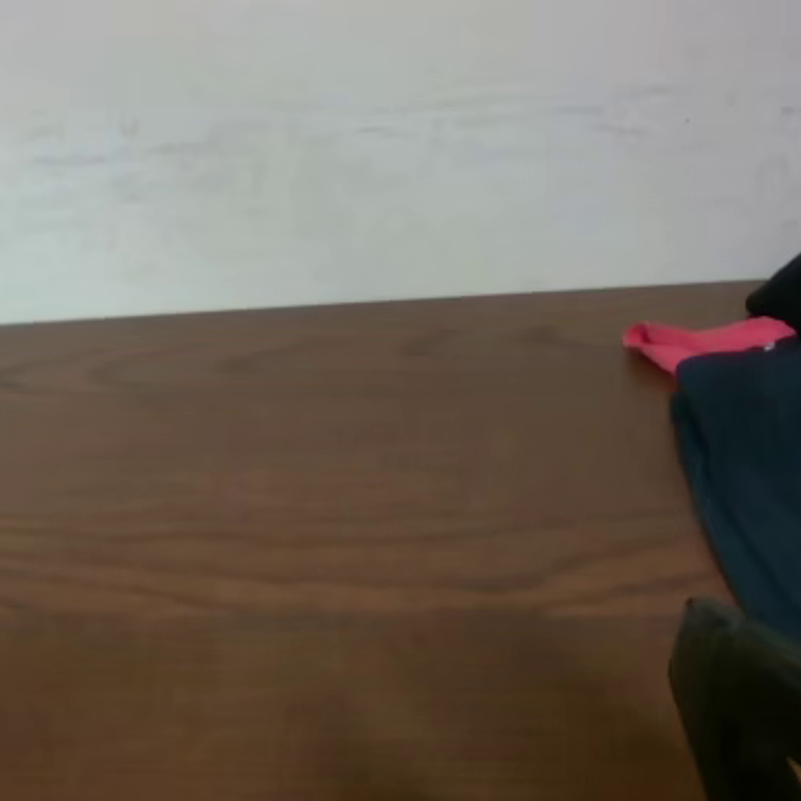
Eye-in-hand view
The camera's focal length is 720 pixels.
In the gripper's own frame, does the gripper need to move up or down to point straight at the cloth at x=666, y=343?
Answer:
Down
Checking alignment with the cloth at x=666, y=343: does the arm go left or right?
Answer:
Right
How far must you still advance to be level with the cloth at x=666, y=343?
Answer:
Roughly 372 millimetres
